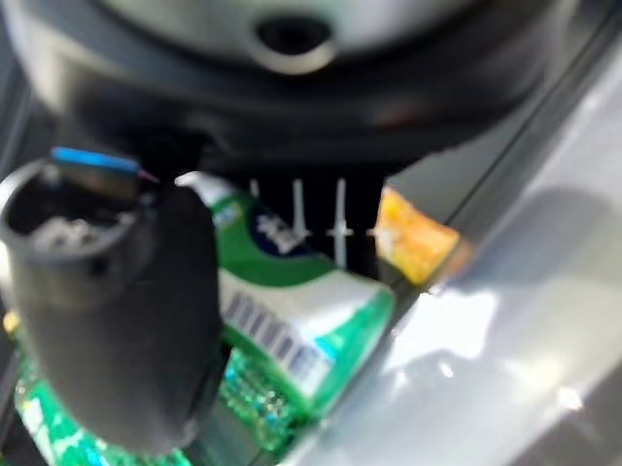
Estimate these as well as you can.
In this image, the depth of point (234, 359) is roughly 10.1 cm.
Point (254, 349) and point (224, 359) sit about 0.9 cm from each other.
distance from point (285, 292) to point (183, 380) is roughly 3.3 cm
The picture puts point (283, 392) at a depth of 8.5 cm.
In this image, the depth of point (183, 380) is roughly 7.0 cm.
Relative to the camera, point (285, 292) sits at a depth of 8.4 cm.
